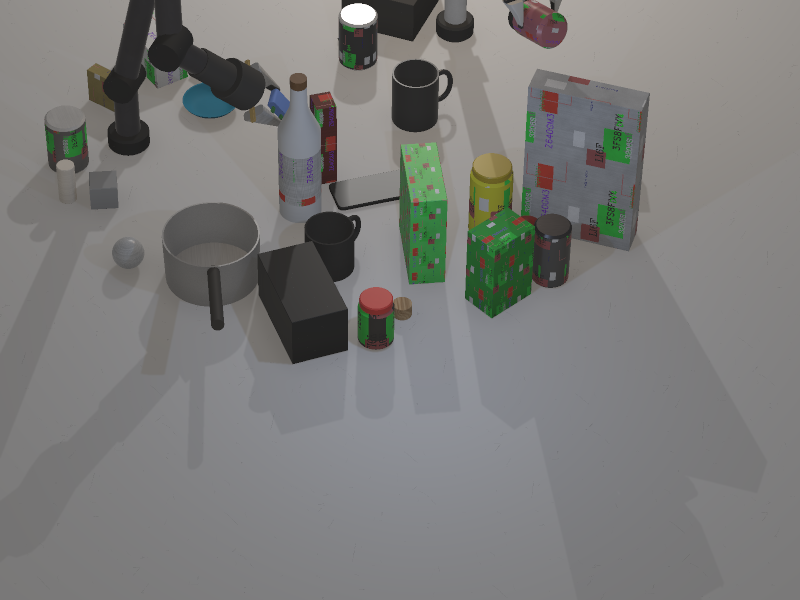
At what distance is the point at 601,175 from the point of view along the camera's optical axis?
476.7 centimetres

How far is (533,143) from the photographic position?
476.9cm

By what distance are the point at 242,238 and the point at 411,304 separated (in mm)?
338

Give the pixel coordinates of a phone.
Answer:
[366, 190]

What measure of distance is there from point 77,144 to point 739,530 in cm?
142.1

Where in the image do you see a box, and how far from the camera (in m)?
(328,133), 4.908 m

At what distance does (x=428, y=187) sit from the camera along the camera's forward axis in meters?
4.691

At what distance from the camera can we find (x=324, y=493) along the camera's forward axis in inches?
174.33

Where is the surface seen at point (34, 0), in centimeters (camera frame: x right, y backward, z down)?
(-71.8, -537.9, -58.8)

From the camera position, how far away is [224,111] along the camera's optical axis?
16.826ft

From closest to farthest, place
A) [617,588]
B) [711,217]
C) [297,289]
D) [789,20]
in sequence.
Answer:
[617,588] → [297,289] → [711,217] → [789,20]

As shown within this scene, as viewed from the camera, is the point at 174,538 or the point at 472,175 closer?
the point at 174,538

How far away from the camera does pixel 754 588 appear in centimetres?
429.2

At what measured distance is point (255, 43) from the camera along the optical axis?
208.19 inches

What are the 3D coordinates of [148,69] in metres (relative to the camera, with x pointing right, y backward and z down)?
(-0.476, -5.184, -0.436)

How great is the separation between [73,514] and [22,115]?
102.1 cm

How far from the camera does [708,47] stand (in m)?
5.297

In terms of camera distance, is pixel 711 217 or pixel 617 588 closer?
pixel 617 588

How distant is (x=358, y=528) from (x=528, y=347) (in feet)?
1.664
